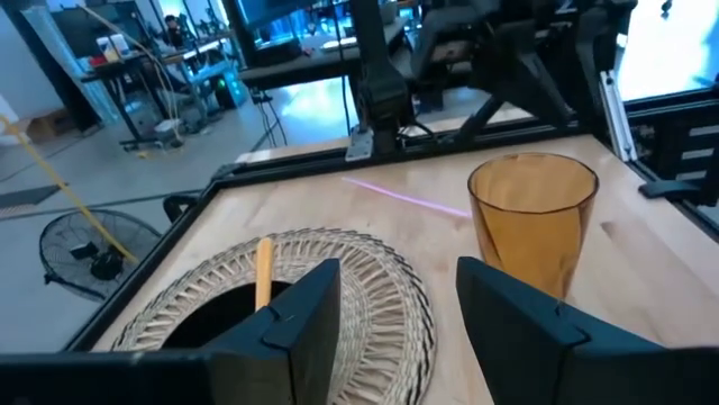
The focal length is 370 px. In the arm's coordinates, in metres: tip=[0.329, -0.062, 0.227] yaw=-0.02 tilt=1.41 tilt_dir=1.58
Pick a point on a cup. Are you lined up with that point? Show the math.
Cup: pixel (533, 189)
Spot straight below the gripper: below the image
Offset right in the image: about 0.116 m
Offset up in the image: about 0.179 m
Image right, in the arm's axes = (cos(yaw), sin(yaw)) = (cos(-0.02), sin(-0.02)) = (1.000, -0.020)
Image up, in the arm's axes = (-sin(yaw), cos(yaw)) = (0.020, 1.000)
Move = offset right * image right + offset up * image up = 0.116 * (1.000, -0.020) + 0.179 * (0.020, 1.000) = (0.120, 0.177) m
Goal = tip + move = (0.329, -0.062) + (0.120, 0.177) = (0.449, 0.115) m
Length of the move = sqrt(0.120^2 + 0.177^2) = 0.214 m
Lined up (within 0.02 m)? 0.214 >= 0.02, so no
